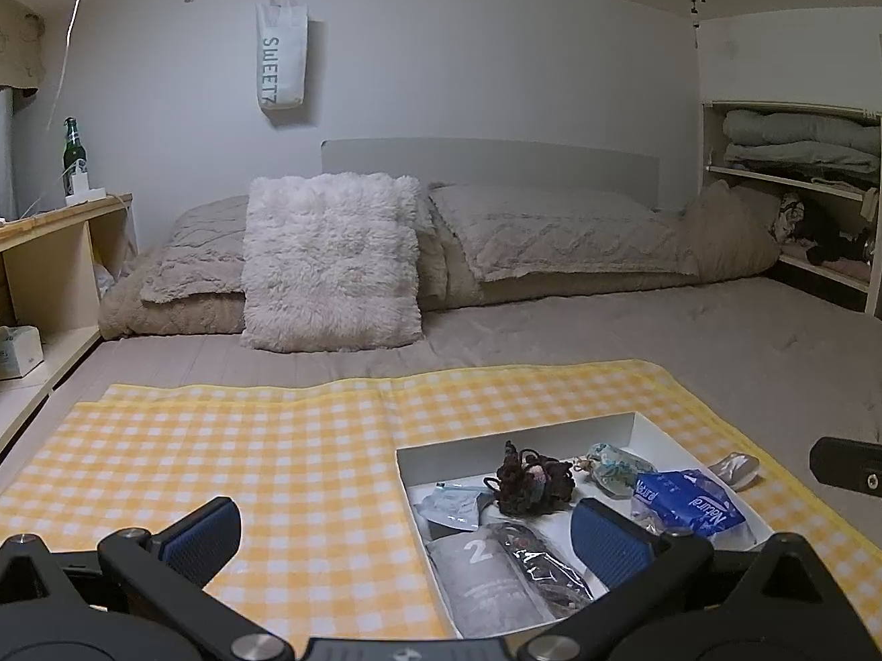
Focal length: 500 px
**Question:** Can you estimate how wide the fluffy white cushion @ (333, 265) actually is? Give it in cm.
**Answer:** 35 centimetres

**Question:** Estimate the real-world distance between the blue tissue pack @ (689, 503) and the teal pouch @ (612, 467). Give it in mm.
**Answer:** 115 millimetres

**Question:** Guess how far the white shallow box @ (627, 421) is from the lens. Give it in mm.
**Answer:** 592 millimetres

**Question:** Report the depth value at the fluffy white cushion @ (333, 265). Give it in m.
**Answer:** 0.92 metres

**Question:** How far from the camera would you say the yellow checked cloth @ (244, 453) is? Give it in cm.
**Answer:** 63 centimetres

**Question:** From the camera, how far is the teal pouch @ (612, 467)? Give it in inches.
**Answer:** 20 inches

